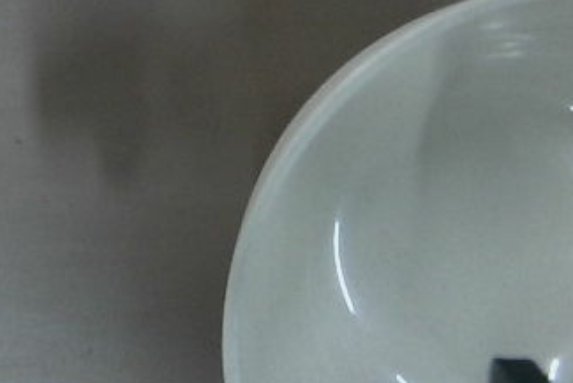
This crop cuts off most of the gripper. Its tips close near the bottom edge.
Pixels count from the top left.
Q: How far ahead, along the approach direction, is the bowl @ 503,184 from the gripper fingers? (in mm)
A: 80 millimeters.
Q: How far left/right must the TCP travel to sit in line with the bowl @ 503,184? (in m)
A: Right by 0.084 meters.
